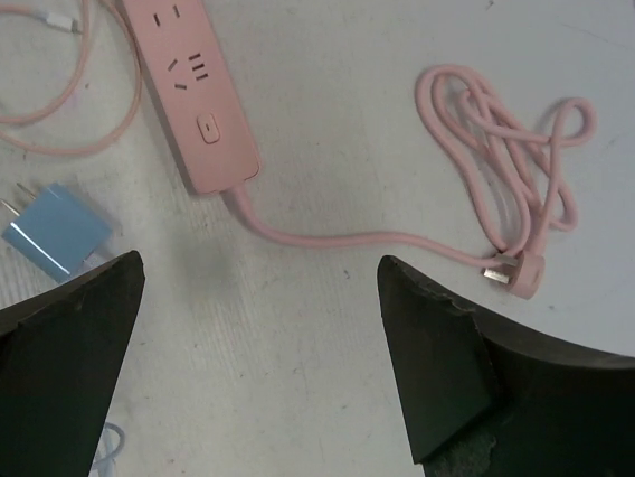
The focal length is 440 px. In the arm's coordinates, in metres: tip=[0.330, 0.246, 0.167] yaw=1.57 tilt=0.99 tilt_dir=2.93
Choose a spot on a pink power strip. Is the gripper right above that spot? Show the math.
Pink power strip: at (171, 26)
Where the gripper would land: (199, 255)
Error right in the image: about -0.025 m
Error up in the image: about 0.137 m
Image right, in the arm's axes = (cos(yaw), sin(yaw)) = (cos(1.57), sin(1.57)) = (0.001, 1.000)
Image up, in the arm's axes = (-sin(yaw), cos(yaw)) = (-1.000, 0.001)
Move = error right * image right + error up * image up = -0.025 * (0.001, 1.000) + 0.137 * (-1.000, 0.001) = (-0.137, -0.025) m
New position = tip + move = (0.330, 0.246) + (-0.137, -0.025) = (0.193, 0.221) m
Distance to move = sqrt((-0.137)^2 + (-0.025)^2) = 0.139 m
Lined up (within 0.02 m)? 0.139 >= 0.02, so no
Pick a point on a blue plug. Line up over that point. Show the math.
Blue plug: at (57, 233)
Where the gripper would land: (199, 255)
Error right in the image: about -0.083 m
Error up in the image: about 0.012 m
Image right, in the arm's axes = (cos(yaw), sin(yaw)) = (cos(1.57), sin(1.57)) = (0.001, 1.000)
Image up, in the arm's axes = (-sin(yaw), cos(yaw)) = (-1.000, 0.001)
Move = error right * image right + error up * image up = -0.083 * (0.001, 1.000) + 0.012 * (-1.000, 0.001) = (-0.012, -0.083) m
New position = tip + move = (0.330, 0.246) + (-0.012, -0.083) = (0.318, 0.163) m
Distance to move = sqrt((-0.012)^2 + (-0.083)^2) = 0.084 m
Lined up before the move (within 0.02 m)? 0.084 >= 0.02, so no
